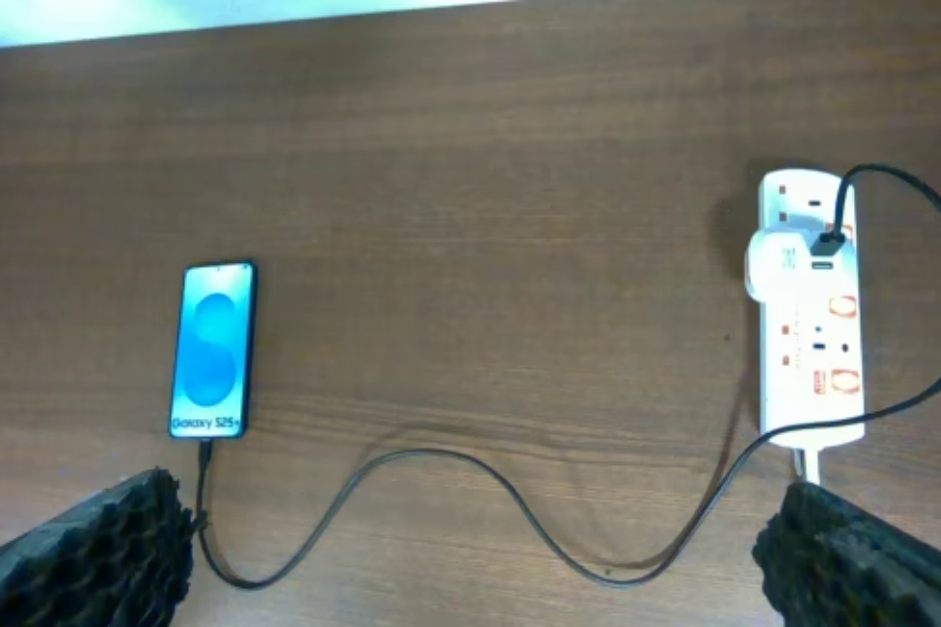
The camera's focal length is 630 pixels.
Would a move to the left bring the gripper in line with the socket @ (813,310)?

no

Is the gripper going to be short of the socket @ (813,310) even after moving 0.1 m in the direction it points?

yes

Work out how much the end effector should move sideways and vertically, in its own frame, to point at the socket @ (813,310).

right by 0.237 m, down by 0.137 m

